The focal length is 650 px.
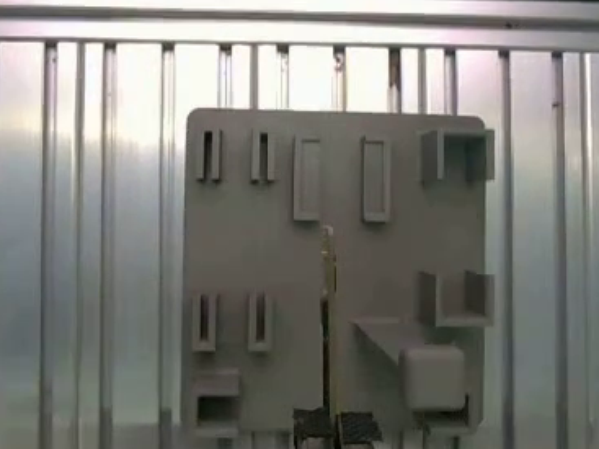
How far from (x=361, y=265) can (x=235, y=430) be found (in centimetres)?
13.5

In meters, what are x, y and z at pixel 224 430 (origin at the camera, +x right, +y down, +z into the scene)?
(-0.046, 0.126, 0.404)

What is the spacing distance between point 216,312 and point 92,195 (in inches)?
4.63

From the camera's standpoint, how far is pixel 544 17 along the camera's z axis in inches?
18.20

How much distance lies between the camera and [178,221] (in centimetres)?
44.3

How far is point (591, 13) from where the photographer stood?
46.5cm

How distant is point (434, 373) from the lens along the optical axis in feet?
1.015

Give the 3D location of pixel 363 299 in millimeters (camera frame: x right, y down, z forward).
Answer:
(43, 51, 446)

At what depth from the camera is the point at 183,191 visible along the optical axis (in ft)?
1.455

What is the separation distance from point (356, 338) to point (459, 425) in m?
0.085

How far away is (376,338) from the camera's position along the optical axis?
39.1 centimetres

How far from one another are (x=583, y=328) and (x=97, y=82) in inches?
15.13

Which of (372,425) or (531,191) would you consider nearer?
(372,425)

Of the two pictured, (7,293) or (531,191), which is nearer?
(7,293)

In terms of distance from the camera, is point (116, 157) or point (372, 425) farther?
point (116, 157)

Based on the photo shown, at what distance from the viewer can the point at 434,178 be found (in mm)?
418

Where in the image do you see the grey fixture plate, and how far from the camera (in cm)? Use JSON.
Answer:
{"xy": [260, 232], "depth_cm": 44.0}

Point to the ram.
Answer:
(330,283)

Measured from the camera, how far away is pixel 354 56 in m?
0.453
